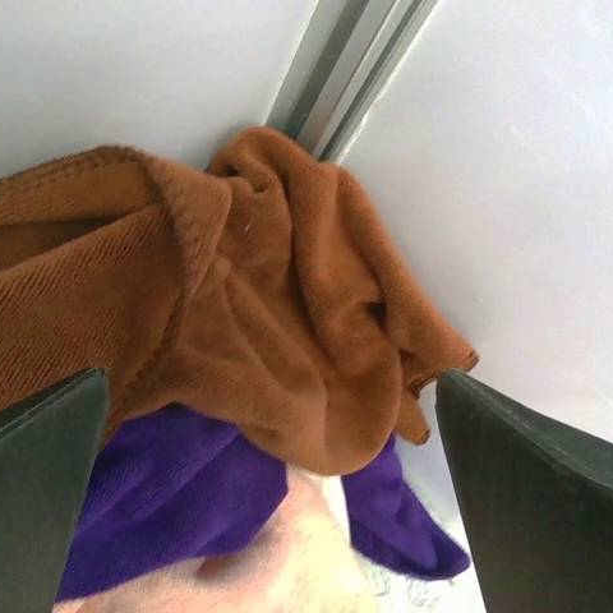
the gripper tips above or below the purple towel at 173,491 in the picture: above
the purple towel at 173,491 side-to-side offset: 3.5 cm to the left
